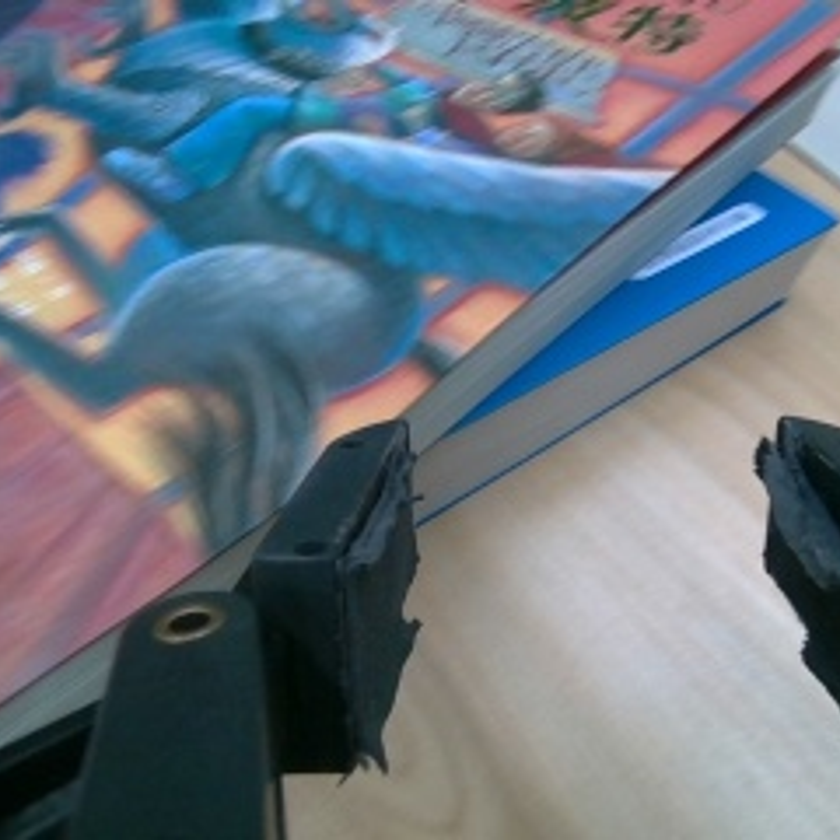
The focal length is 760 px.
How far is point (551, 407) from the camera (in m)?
0.173
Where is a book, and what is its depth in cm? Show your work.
Location: (715, 285)
Edges: (436, 516), (811, 201)
Apparent span = √((811 - 436)² + (516 - 201)²) = 490 px
Physical span ≈ 12.7 cm
Distance = focal length · physical span / apparent span = 760 · 12.7 / 490 = 19.7 cm
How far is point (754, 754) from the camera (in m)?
0.152
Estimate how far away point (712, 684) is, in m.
0.160
